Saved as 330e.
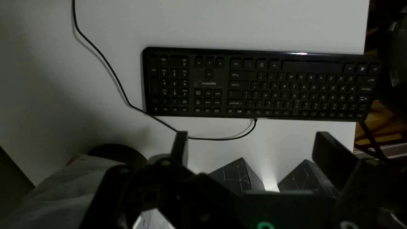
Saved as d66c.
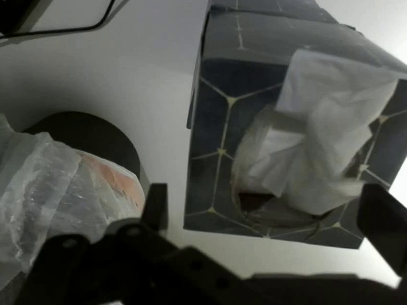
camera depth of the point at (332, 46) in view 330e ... 42.4 cm
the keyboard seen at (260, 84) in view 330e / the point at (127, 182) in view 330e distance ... 38.3 cm
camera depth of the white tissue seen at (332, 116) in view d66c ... 16.4 cm
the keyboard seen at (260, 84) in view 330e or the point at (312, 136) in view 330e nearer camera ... The keyboard seen at (260, 84) in view 330e
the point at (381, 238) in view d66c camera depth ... 14.3 cm
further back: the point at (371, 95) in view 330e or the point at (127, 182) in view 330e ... The point at (371, 95) in view 330e
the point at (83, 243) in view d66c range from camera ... 10.7 cm
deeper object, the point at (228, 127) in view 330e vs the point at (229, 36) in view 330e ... The point at (228, 127) in view 330e
